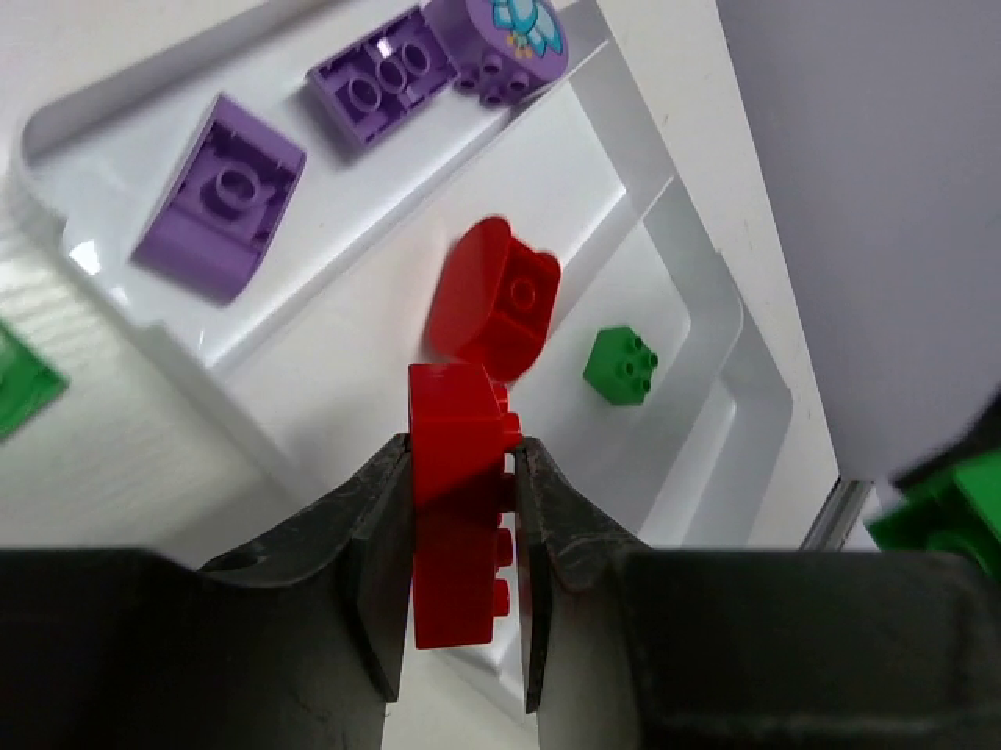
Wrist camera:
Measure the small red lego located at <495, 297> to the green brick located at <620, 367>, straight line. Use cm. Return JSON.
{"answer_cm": 11.0}
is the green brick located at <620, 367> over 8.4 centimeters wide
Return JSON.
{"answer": false}
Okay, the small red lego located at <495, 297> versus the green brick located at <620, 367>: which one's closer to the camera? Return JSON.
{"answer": "small red lego"}
